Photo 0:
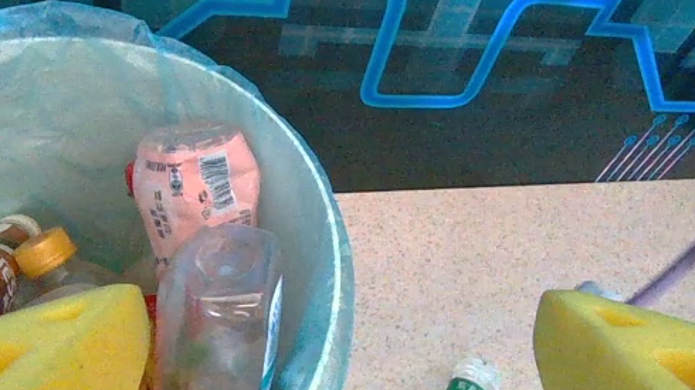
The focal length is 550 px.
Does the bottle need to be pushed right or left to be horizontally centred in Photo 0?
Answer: right
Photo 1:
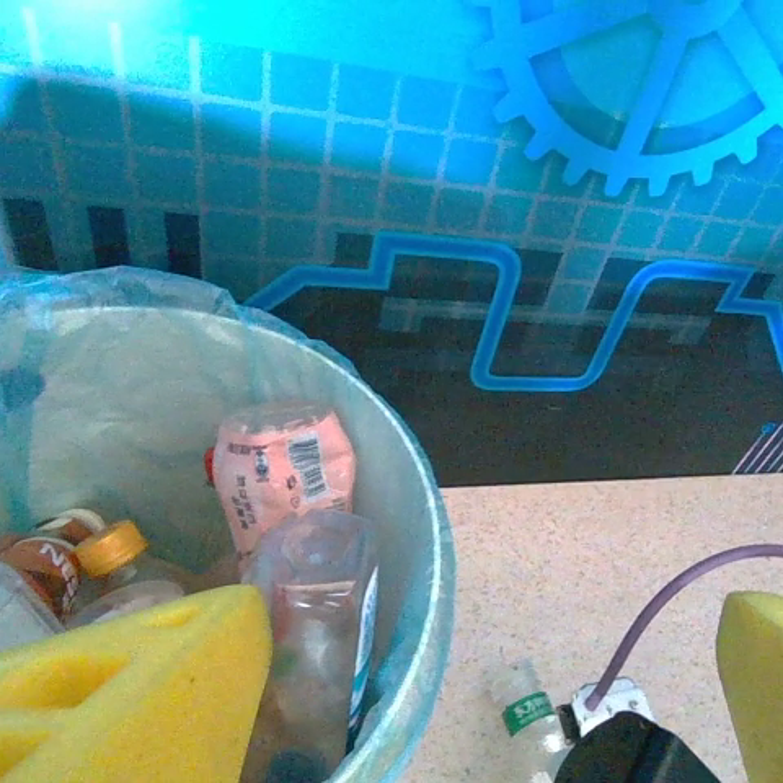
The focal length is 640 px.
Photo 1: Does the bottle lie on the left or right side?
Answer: right
